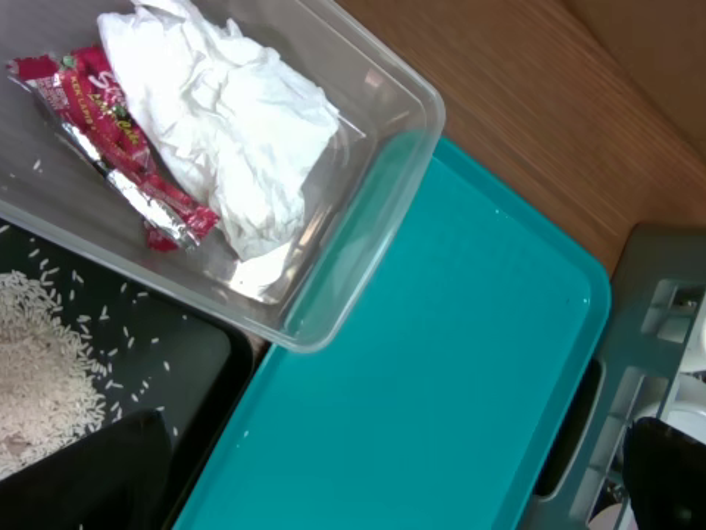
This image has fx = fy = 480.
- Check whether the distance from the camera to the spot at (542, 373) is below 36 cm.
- Nope
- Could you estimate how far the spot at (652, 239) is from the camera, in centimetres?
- It's roughly 48.1 cm from the lens.
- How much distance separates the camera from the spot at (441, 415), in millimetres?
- Roughly 433 mm from the viewpoint.
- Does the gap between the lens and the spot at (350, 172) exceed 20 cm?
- Yep
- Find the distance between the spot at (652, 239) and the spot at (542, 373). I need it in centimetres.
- ~18.8 cm
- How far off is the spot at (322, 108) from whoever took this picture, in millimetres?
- Depth: 355 mm.
